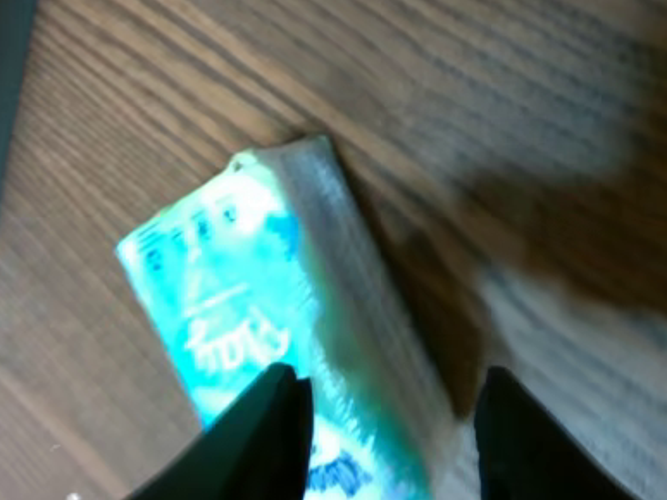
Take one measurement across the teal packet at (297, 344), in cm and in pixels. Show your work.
Actual span ≈ 4.9 cm
Edge pixels: (190, 395), (398, 298)
Apparent span = √((398 - 190)² + (395 - 298)²) = 230 px
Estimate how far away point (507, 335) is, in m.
0.117
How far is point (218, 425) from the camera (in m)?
0.071
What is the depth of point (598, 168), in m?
0.102
